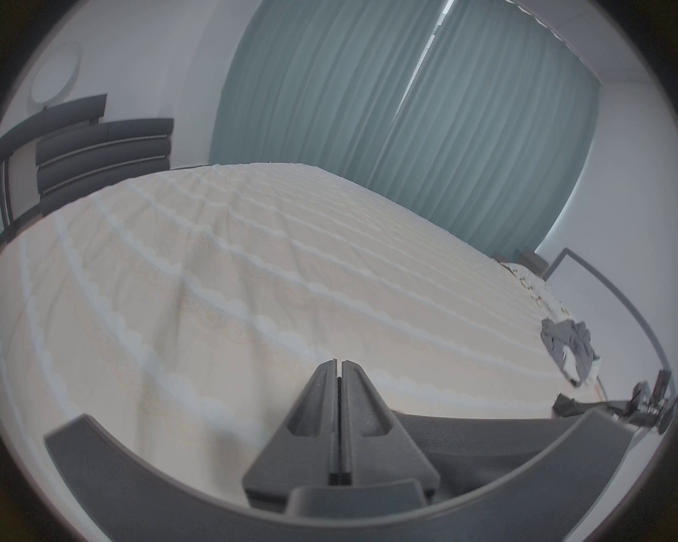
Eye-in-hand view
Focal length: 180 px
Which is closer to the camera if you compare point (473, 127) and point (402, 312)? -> Point (402, 312) is nearer the lens.
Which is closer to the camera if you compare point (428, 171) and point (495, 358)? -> It's point (495, 358).
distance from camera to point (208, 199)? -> It's roughly 27.3 cm from the lens.
